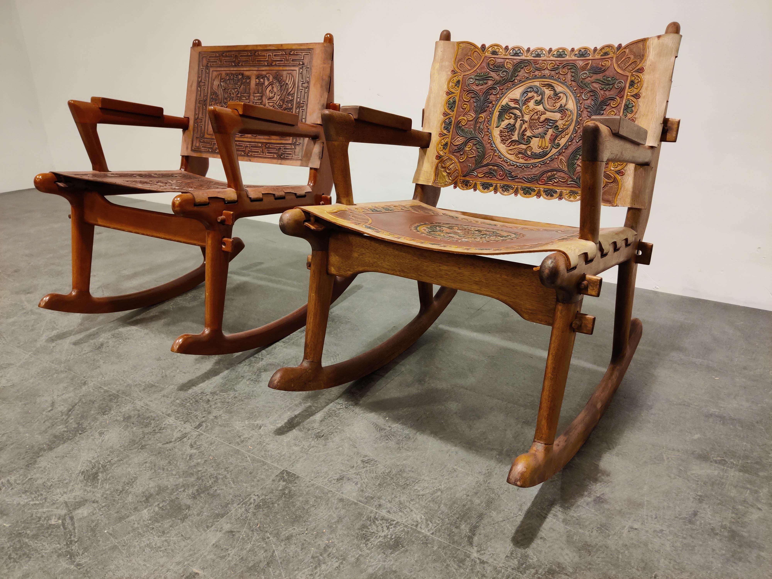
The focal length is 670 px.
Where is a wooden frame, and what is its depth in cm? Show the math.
Location: (485, 273)
Edges: (284, 231), (631, 285)
Span in the image = sqrt((631 - 284)**2 + (285 - 231)**2) = 351 px
Real span ~ 67.6 cm
Depth = focal length * real span / span in the image = 670 * 67.6 / 351 = 129.0 cm
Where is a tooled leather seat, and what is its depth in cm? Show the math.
Location: (468, 230)
Edges: (303, 209), (630, 246)
Span in the image = sqrt((630 - 303)**2 + (246 - 209)**2) = 329 px
Real span ~ 65.5 cm
Depth = focal length * real span / span in the image = 670 * 65.5 / 329 = 133.4 cm
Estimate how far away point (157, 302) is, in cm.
198.6
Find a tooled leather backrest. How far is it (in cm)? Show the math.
Location: (538, 115)
Edges: (422, 150), (668, 87)
Span in the image = sqrt((668 - 422)**2 + (150 - 87)**2) = 254 px
Real span ~ 60.4 cm
Depth = focal length * real span / span in the image = 670 * 60.4 / 254 = 159.3 cm
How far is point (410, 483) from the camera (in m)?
1.225
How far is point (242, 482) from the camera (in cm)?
120.7
